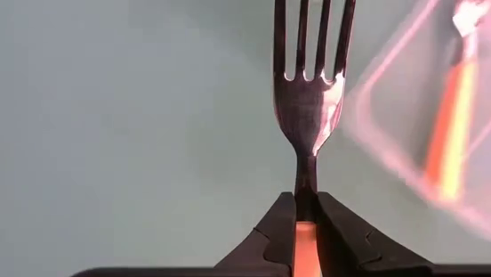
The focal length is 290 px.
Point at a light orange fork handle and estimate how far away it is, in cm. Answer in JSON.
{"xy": [449, 141], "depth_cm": 23.8}
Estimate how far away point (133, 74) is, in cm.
22.8
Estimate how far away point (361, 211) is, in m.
0.25
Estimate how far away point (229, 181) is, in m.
0.24
